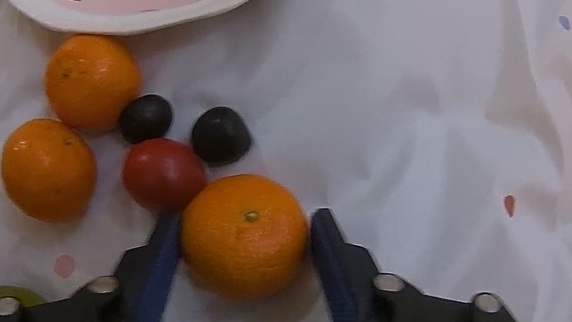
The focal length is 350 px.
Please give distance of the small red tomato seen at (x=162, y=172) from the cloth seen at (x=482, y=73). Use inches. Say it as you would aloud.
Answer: Six inches.
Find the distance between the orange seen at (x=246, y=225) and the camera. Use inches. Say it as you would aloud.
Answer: Four inches.
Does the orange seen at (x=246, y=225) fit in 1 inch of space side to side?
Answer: No.
